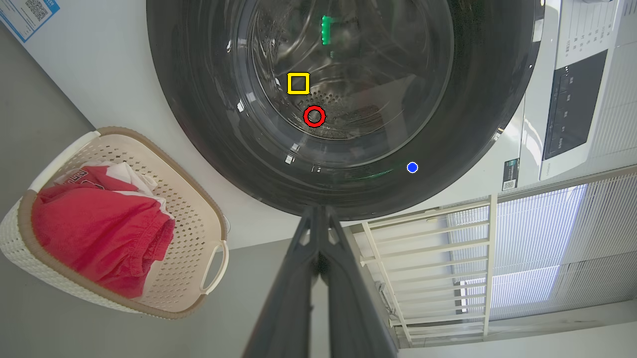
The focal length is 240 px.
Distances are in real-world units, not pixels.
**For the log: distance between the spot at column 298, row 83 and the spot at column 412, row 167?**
227 mm.

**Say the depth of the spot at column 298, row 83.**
399 mm.

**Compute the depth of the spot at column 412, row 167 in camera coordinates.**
384 mm.

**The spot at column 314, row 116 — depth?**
417 mm.

